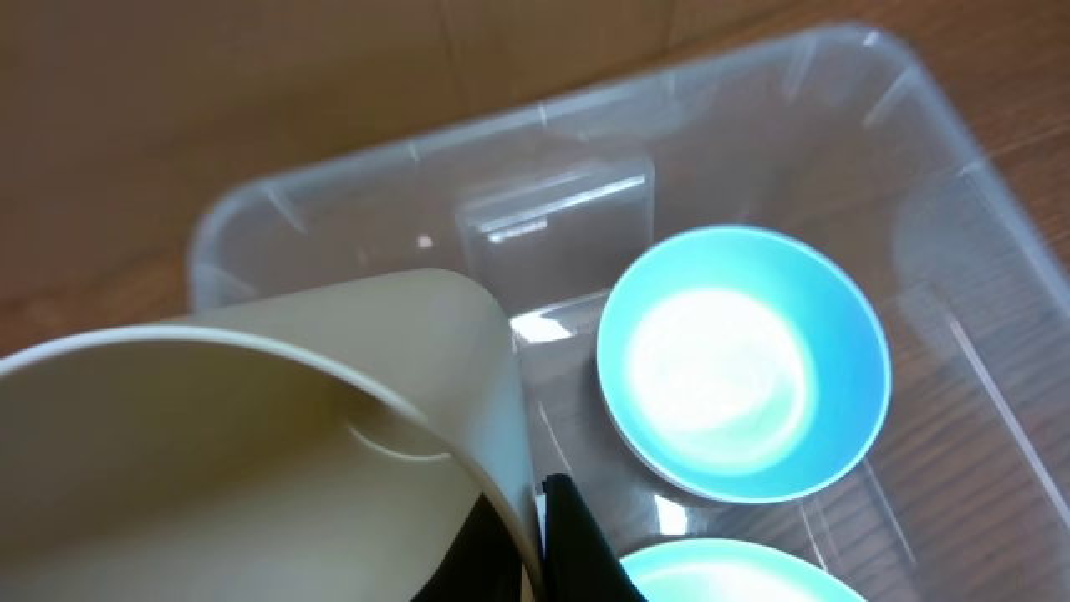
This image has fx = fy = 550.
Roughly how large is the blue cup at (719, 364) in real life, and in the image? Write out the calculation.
True size ≈ 12.2 cm
Endpoints: (597, 364), (890, 364)
Size in the image = 890 - 597 = 293 px
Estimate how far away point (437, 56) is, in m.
0.309
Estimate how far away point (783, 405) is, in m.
0.248
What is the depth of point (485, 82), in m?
0.341
